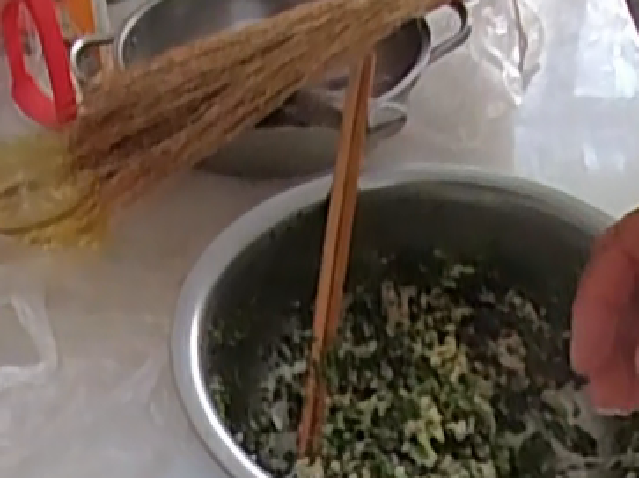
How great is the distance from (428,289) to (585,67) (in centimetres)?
34.3

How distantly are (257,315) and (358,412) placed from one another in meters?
0.095

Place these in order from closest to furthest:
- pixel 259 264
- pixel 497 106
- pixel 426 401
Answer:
pixel 426 401
pixel 259 264
pixel 497 106

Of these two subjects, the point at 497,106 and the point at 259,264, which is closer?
the point at 259,264

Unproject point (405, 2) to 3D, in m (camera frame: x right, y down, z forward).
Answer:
(0.063, -0.176, 0.740)

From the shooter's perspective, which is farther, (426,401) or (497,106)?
(497,106)

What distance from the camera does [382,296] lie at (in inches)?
24.75

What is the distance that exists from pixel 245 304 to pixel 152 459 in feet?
0.378

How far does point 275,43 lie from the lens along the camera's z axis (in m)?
0.666

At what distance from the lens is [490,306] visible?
602 mm

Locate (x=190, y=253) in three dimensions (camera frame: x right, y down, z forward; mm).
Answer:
(-92, 11, 693)

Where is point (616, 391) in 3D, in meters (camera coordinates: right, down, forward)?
(0.101, 0.052, 0.351)

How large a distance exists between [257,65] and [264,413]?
0.233 m

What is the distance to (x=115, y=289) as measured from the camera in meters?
0.633

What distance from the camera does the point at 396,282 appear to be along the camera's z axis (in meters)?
0.630

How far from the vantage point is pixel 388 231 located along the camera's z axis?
61.4cm

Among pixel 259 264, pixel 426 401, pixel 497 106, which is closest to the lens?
pixel 426 401

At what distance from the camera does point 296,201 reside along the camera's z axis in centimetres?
58.9

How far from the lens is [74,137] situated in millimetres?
599

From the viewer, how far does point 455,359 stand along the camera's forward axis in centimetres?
57.2

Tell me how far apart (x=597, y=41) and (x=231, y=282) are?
49.2 cm

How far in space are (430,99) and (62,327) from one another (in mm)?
362
